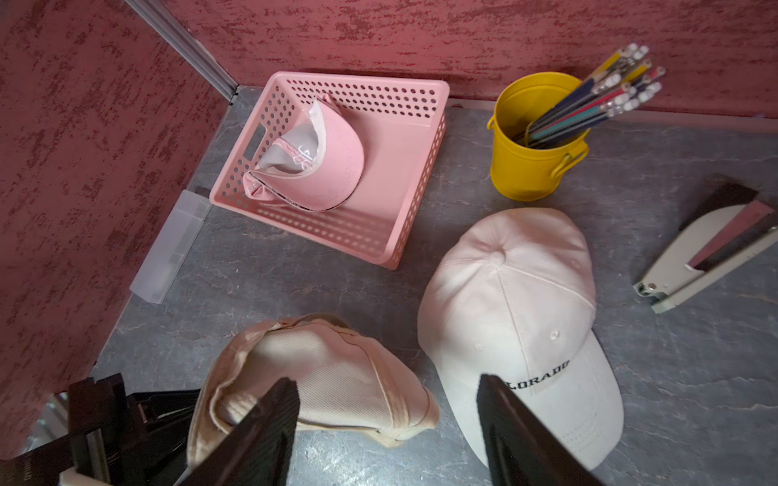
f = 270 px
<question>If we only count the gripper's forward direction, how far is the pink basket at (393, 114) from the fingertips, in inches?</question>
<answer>~17.3 inches</answer>
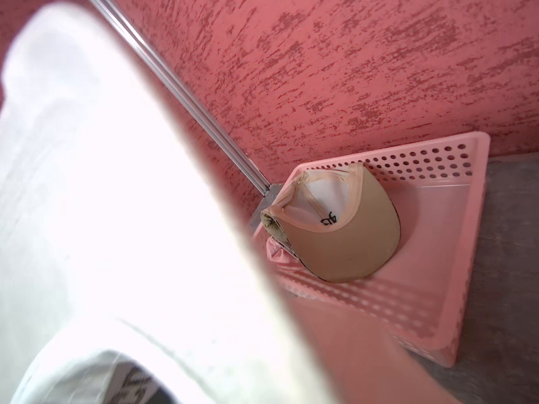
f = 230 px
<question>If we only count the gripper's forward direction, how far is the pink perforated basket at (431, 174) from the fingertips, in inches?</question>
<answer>~10.7 inches</answer>
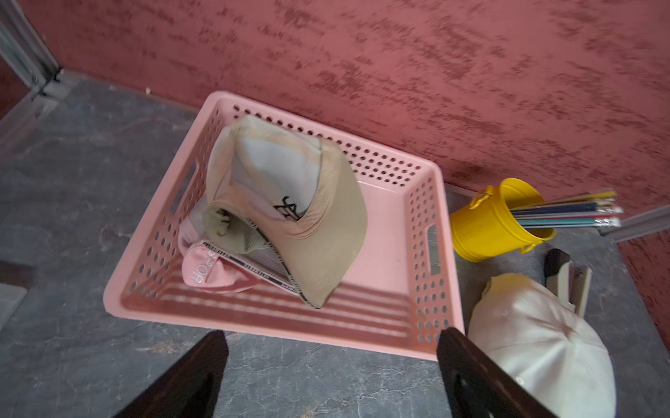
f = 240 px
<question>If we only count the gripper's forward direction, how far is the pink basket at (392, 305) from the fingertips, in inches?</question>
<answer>~6.9 inches</answer>
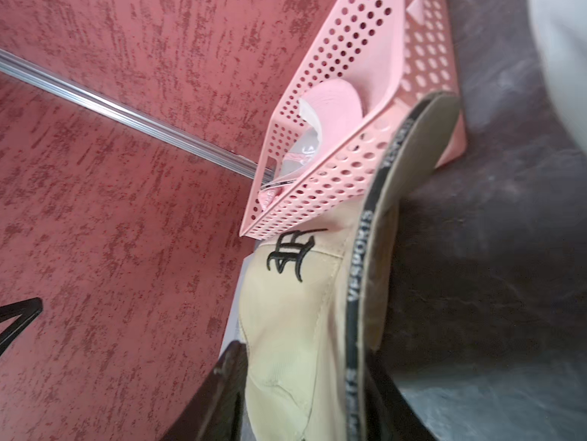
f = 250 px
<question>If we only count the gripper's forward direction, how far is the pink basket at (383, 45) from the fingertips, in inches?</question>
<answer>~13.3 inches</answer>
